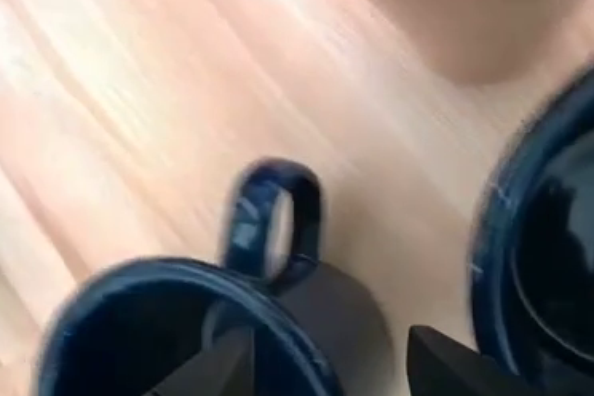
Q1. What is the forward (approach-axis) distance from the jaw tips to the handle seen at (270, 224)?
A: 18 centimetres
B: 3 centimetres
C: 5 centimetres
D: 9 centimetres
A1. C

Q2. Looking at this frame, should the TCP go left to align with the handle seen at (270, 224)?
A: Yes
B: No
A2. A

